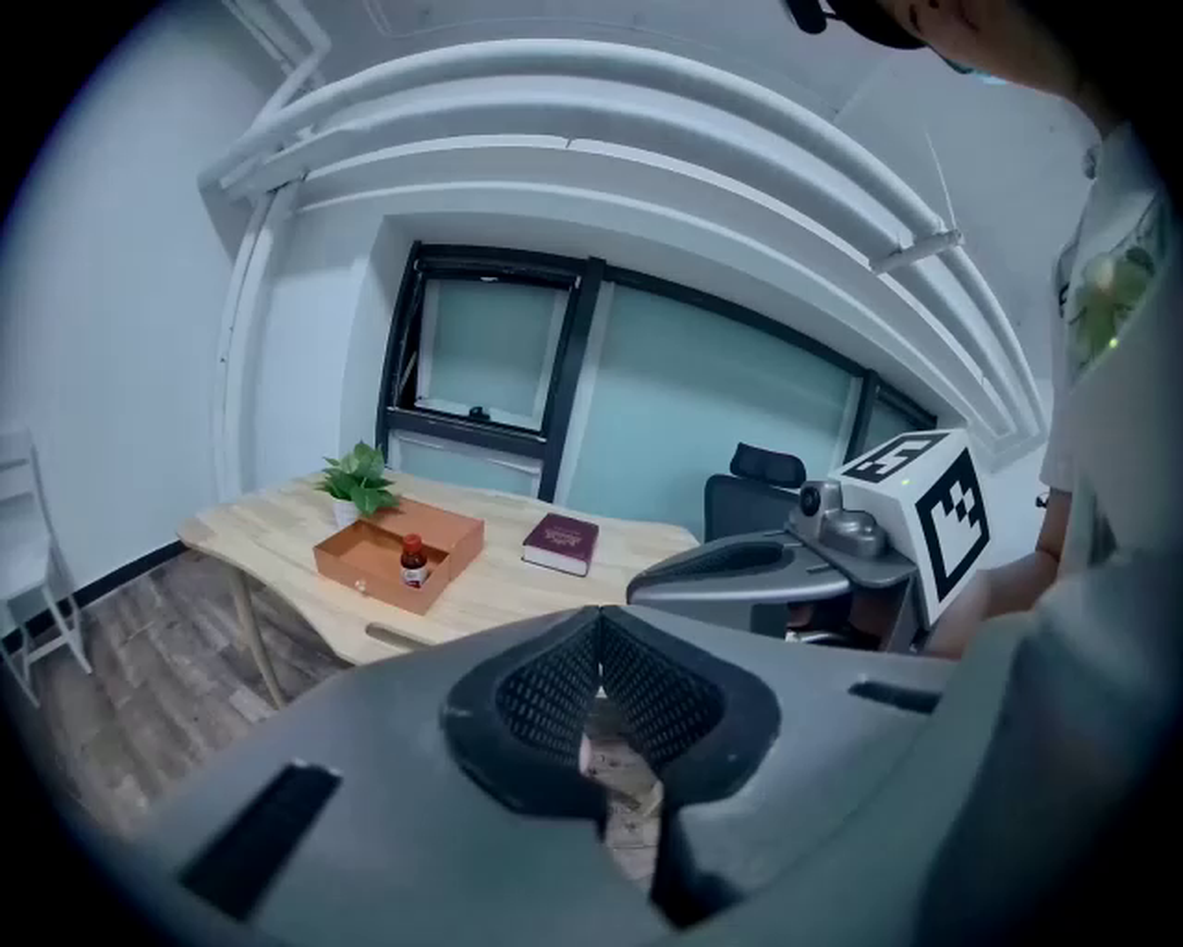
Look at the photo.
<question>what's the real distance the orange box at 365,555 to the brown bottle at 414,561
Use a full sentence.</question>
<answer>The 3D distance between the orange box at 365,555 and the brown bottle at 414,561 comes to 17.8cm.</answer>
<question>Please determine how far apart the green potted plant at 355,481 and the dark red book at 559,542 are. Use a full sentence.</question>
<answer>Measured point to point, the green potted plant at 355,481 and the dark red book at 559,542 are 48.7cm apart.</answer>
